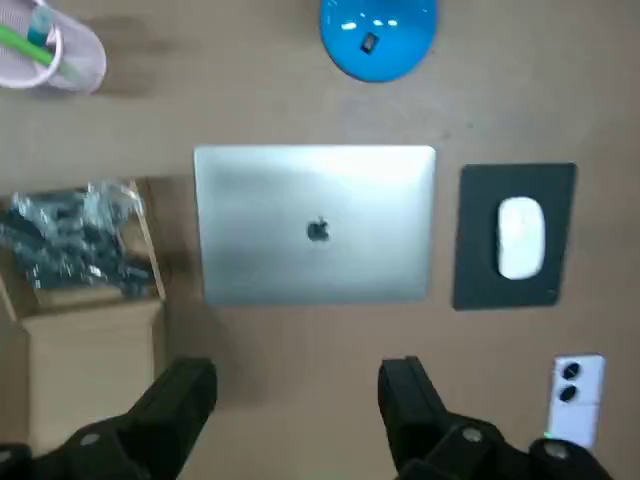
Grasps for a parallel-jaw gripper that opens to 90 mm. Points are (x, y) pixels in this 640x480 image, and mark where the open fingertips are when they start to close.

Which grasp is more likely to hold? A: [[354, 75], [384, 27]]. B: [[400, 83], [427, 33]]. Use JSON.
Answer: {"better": "A", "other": "misses"}

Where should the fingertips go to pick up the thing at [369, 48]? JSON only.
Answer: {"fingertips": [[352, 39], [378, 56]]}

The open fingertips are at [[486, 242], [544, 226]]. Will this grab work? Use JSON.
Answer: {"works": true}

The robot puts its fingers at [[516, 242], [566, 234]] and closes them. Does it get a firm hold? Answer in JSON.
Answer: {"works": false, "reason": "finger_hits_object"}

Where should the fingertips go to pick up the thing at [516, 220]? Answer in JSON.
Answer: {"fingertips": [[485, 240], [545, 237]]}

